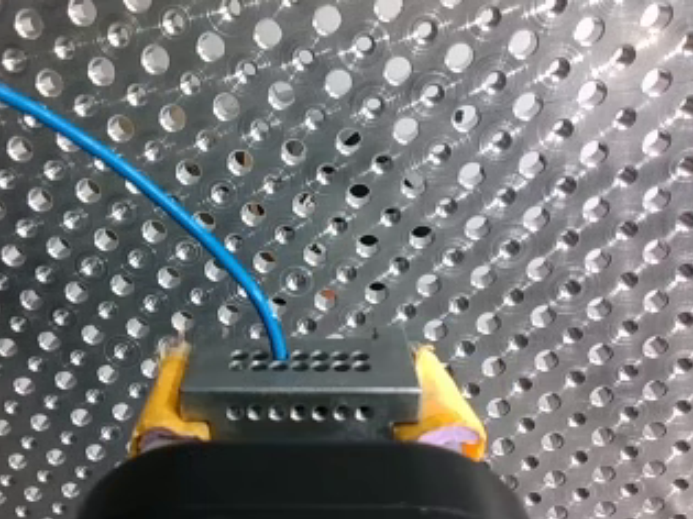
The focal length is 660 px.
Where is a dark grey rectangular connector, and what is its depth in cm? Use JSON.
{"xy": [333, 394], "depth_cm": 11.1}
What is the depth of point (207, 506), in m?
0.076
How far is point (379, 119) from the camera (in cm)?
22.8
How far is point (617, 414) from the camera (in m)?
0.268
